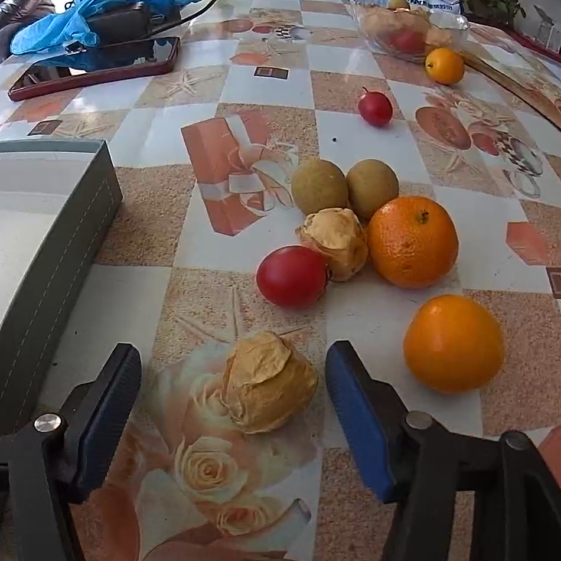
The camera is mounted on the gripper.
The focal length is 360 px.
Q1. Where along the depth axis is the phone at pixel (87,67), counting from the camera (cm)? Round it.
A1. 28 centimetres.

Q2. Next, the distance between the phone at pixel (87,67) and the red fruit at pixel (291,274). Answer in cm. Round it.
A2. 28 centimetres.

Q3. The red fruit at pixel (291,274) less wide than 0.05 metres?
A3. Yes.

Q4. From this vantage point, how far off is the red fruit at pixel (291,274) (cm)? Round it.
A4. 12 centimetres.

